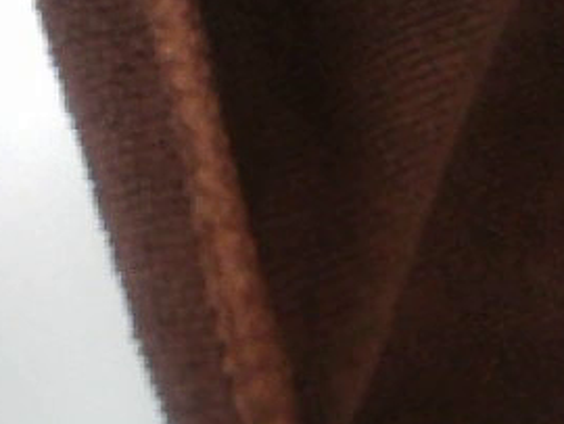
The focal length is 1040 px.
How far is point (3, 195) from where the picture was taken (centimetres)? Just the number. 15.3
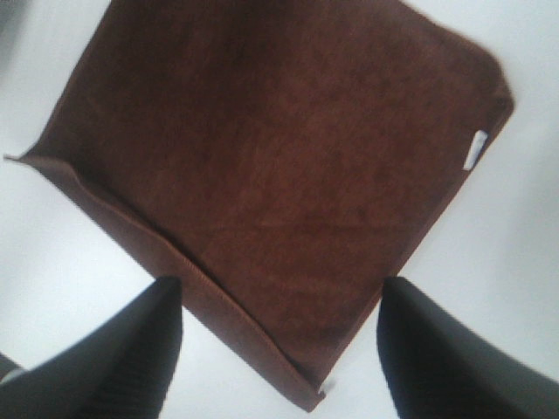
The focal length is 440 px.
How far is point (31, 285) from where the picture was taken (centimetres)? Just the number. 35.3
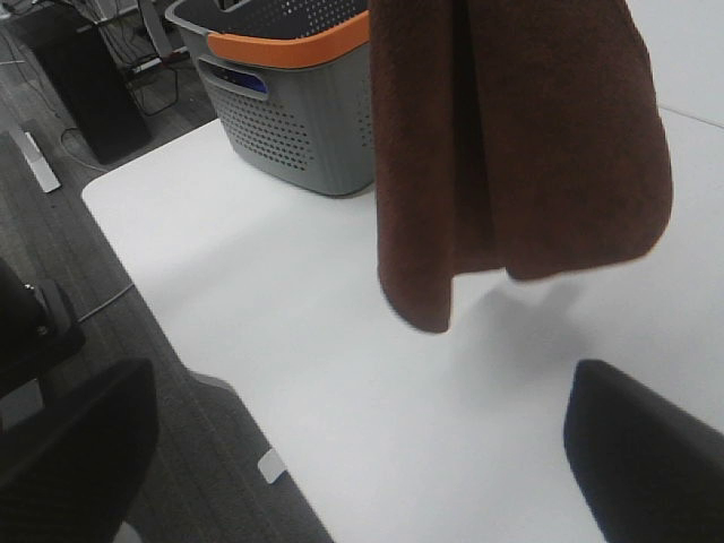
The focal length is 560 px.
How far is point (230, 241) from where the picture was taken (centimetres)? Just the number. 51.4
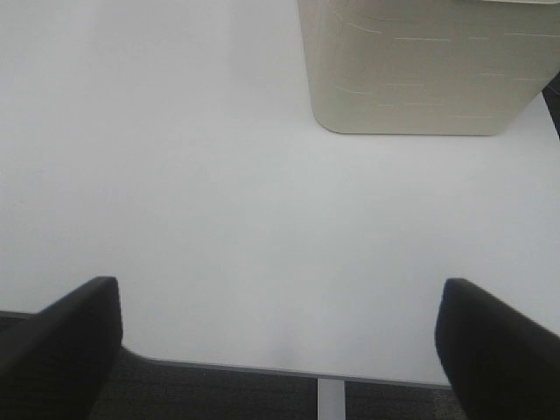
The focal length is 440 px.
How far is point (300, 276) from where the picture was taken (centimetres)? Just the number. 32.8
